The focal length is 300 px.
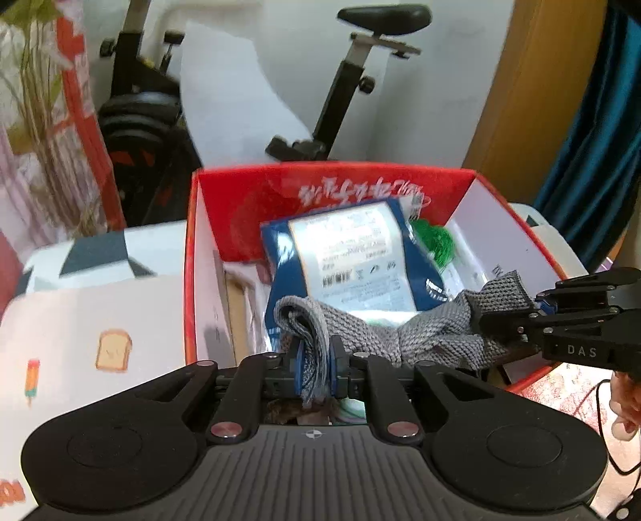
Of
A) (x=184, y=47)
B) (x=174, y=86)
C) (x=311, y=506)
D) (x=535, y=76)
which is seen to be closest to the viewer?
(x=311, y=506)

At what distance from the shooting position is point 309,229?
240 millimetres

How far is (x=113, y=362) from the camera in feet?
0.768

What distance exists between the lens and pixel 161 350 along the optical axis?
0.835 feet

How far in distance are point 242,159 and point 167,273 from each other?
46.4 centimetres

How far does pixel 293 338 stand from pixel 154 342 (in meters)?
0.194

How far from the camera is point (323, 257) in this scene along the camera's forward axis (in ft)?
0.784

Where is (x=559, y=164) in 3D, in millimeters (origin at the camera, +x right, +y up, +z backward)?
(737, 320, -635)

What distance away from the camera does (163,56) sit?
0.516 m

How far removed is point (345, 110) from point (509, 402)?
2.757ft

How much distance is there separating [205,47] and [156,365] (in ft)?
2.463

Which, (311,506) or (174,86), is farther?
(174,86)

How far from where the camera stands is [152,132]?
634 mm

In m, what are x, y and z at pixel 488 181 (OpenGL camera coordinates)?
(0.441, 0.227, -0.645)

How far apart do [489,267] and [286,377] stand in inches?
11.13

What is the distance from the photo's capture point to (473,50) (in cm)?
51.2

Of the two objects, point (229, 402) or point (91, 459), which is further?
point (229, 402)

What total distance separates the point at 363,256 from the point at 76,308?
32.0cm

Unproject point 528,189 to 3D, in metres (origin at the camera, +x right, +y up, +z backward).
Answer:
(0.636, 0.241, -0.704)

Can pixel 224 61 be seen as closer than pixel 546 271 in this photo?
No

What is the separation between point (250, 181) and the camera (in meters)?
0.247

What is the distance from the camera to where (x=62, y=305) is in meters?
0.260

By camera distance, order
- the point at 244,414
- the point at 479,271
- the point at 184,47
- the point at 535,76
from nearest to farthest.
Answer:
1. the point at 244,414
2. the point at 479,271
3. the point at 535,76
4. the point at 184,47
